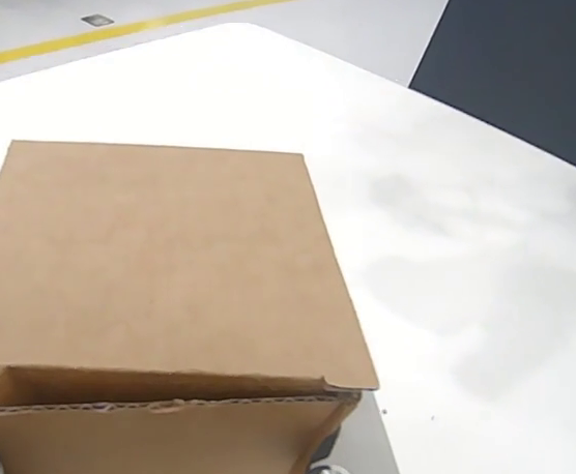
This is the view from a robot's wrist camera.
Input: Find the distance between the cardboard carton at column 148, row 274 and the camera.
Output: It's 10.8 cm away.
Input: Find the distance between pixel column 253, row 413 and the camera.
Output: It's 9.7 cm away.
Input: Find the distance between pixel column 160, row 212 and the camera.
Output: It's 12.6 cm away.
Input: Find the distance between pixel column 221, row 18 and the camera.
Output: It's 271.8 cm away.
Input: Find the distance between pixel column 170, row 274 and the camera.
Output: It's 11.0 cm away.
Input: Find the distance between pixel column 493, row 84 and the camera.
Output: It's 100.3 cm away.
